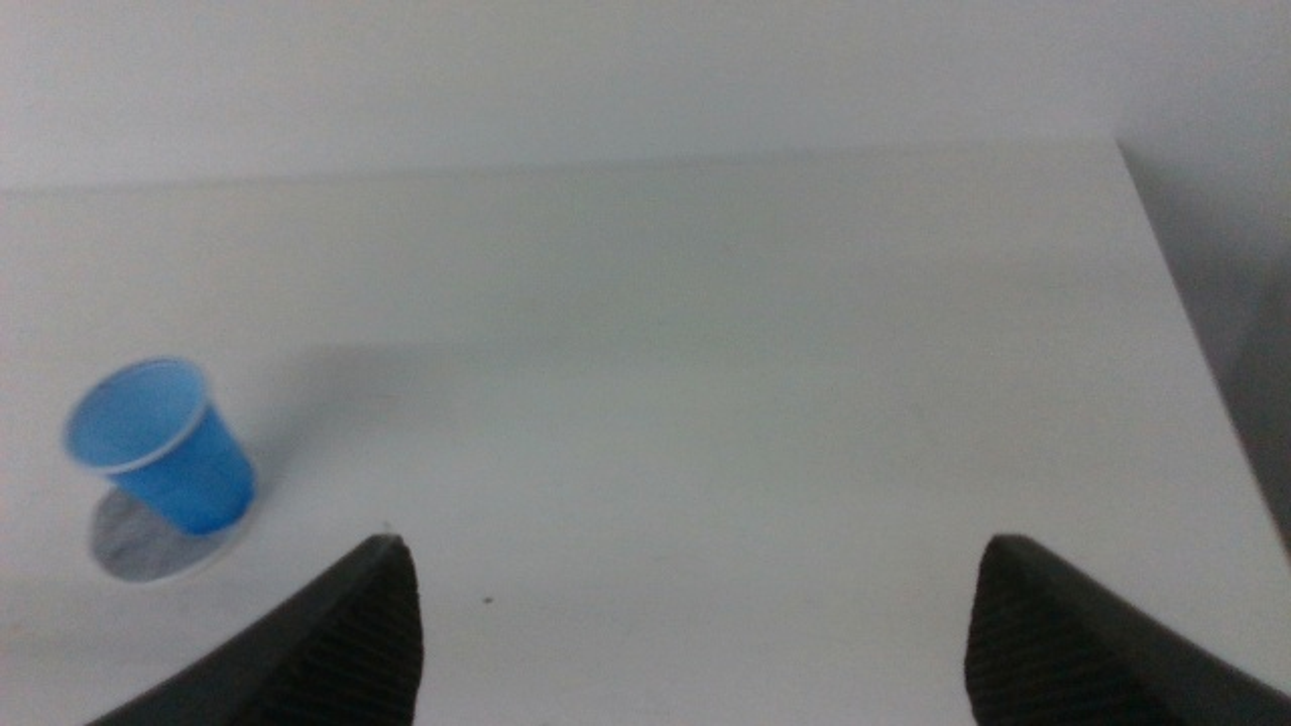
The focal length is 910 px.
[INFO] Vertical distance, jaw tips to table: 0.281 metres
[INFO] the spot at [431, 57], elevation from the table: 0.102 metres
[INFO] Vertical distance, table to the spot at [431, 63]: 0.098 metres
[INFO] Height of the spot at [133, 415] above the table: 0.068 metres
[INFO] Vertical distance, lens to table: 0.390 metres
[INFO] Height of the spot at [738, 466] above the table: 0.000 metres
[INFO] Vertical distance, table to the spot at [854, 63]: 0.075 metres
